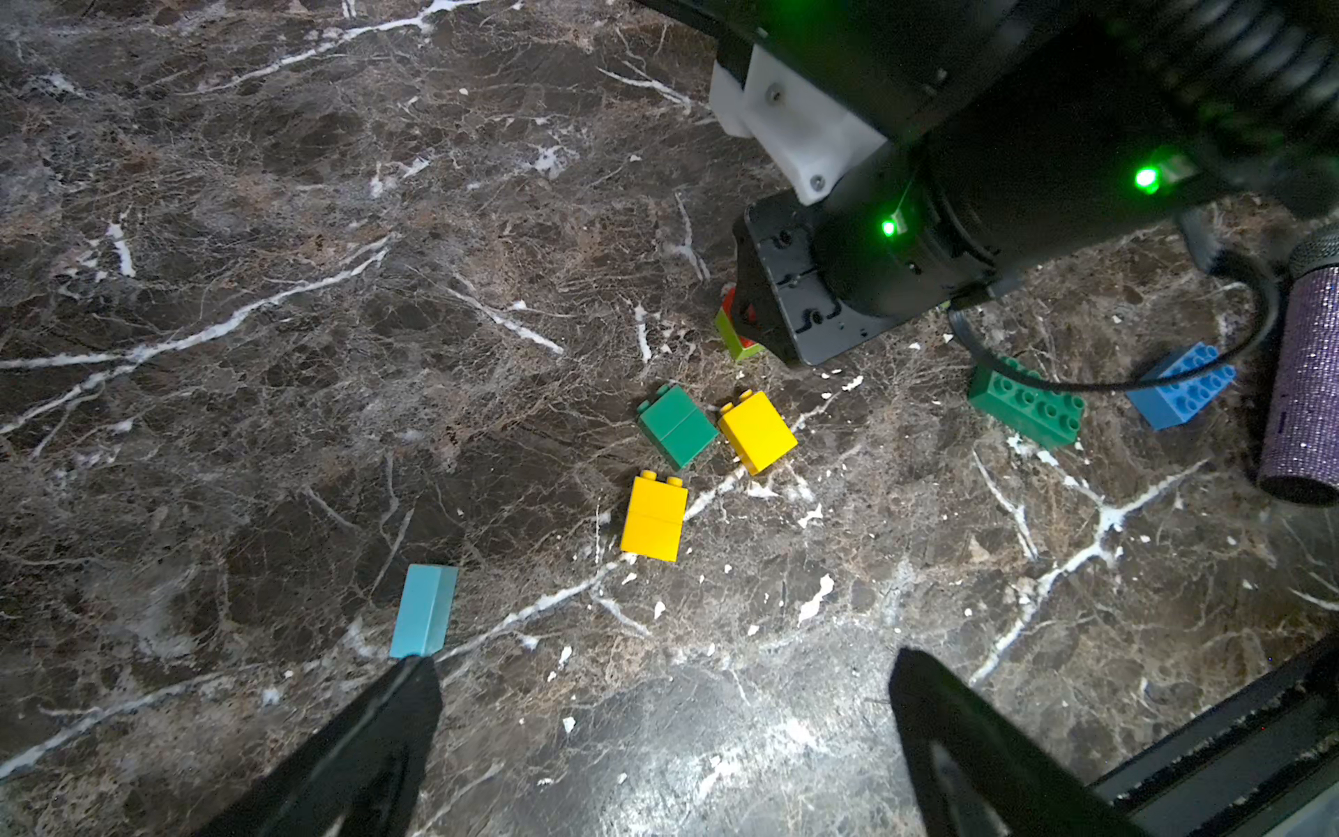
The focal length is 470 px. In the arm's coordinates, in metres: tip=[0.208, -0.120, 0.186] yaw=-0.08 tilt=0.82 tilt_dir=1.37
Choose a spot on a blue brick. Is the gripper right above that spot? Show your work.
Blue brick: at (1169, 405)
Going straight down, the gripper lands at: (617, 616)
Error right in the picture ~ 0.377 m
Error up in the picture ~ 0.125 m
Picture right, in the arm's axes = (cos(yaw), sin(yaw)) = (cos(-0.08), sin(-0.08)) = (0.997, -0.080)
Picture up, in the arm's axes = (-sin(yaw), cos(yaw)) = (0.080, 0.997)
Move = error right * picture right + error up * picture up = 0.377 * (0.997, -0.080) + 0.125 * (0.080, 0.997) = (0.386, 0.094) m
Target = tip + move = (0.208, -0.120) + (0.386, 0.094) = (0.594, -0.026) m
Length of the move = sqrt(0.386**2 + 0.094**2) = 0.397 m
Lined up (within 0.02 m)? 0.397 >= 0.02, so no
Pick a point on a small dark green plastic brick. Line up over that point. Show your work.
Small dark green plastic brick: at (1043, 413)
Going straight down, the gripper lands at: (617, 616)
Error right in the picture ~ 0.274 m
Error up in the picture ~ 0.113 m
Picture right, in the arm's axes = (cos(yaw), sin(yaw)) = (cos(-0.08), sin(-0.08)) = (0.997, -0.080)
Picture up, in the arm's axes = (-sin(yaw), cos(yaw)) = (0.080, 0.997)
Move = error right * picture right + error up * picture up = 0.274 * (0.997, -0.080) + 0.113 * (0.080, 0.997) = (0.282, 0.091) m
Target = tip + move = (0.208, -0.120) + (0.282, 0.091) = (0.490, -0.029) m
Length of the move = sqrt(0.282**2 + 0.091**2) = 0.296 m
Already lined up (within 0.02 m)? 0.296 >= 0.02, so no
